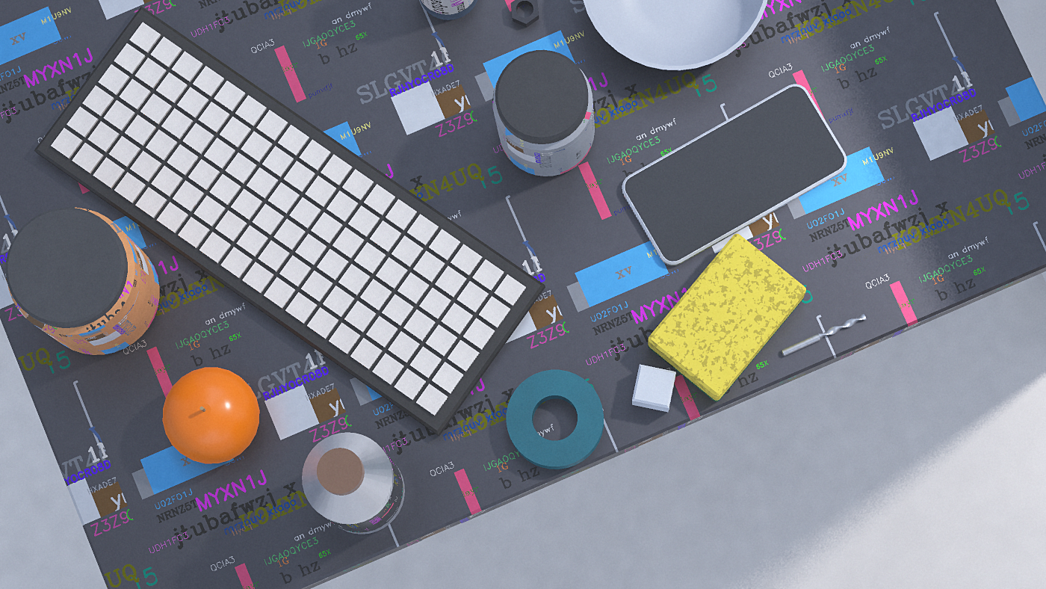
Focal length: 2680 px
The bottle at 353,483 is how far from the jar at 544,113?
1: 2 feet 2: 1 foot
2
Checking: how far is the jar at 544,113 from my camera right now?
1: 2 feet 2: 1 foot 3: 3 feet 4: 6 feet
4
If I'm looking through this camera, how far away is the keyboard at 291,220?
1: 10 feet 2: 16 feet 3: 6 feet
3
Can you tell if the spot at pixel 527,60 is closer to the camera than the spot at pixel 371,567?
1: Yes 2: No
1
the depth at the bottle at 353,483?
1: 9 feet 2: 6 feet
2
